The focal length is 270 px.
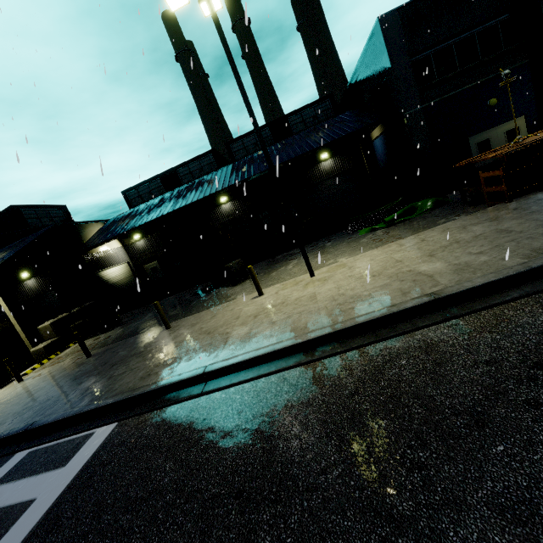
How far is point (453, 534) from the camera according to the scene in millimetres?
2188

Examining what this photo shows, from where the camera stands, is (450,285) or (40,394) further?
(40,394)

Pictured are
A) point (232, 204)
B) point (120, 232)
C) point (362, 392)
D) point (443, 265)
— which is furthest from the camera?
point (232, 204)

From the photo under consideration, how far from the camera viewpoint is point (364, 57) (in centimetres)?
1808

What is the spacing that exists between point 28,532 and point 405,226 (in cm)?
1405

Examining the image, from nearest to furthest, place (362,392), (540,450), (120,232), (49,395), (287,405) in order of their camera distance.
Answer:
1. (540,450)
2. (362,392)
3. (287,405)
4. (49,395)
5. (120,232)

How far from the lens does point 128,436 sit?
5.28m

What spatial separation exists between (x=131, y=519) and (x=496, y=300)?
21.1 feet

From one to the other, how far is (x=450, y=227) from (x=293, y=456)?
8.92 metres

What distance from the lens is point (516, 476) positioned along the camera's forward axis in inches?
93.8

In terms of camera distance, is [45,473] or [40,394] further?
[40,394]

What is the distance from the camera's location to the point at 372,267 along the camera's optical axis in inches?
327

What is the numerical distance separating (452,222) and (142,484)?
1110 cm

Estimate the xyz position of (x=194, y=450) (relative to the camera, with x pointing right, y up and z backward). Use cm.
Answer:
(-119, -278, -421)

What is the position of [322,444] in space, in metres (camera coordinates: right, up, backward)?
(0.65, -2.19, -3.44)

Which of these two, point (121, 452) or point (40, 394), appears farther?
point (40, 394)

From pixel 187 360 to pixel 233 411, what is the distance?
273 centimetres

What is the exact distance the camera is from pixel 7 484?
17.5 feet

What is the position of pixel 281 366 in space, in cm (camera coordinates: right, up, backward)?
(19, -189, -541)

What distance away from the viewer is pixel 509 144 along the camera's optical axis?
10273mm

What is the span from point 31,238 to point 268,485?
22.8 meters

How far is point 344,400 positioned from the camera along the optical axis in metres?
3.99

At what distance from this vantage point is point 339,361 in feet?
16.3
